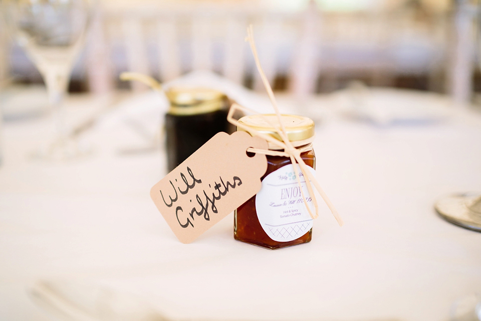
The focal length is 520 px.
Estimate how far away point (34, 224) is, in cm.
32.8
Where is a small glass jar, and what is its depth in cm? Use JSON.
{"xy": [278, 189], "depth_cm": 28.2}
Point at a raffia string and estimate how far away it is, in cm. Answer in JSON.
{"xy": [284, 142], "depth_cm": 27.5}
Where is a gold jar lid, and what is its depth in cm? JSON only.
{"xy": [289, 122], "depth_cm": 29.1}
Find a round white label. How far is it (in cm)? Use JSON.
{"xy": [284, 205], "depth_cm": 28.3}
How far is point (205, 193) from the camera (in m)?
0.297
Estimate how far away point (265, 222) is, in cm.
28.5
